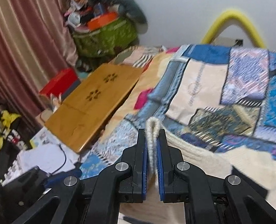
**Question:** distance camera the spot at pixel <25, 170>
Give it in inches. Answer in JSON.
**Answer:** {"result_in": 20.7}

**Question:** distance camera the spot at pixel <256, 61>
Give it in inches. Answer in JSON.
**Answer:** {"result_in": 18.8}

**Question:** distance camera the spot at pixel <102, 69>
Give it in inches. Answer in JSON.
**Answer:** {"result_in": 36.8}

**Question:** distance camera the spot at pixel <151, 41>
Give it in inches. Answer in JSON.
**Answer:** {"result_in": 65.0}

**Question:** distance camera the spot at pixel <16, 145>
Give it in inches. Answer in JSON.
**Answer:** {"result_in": 36.1}

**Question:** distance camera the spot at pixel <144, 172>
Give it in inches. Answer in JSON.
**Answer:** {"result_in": 3.2}

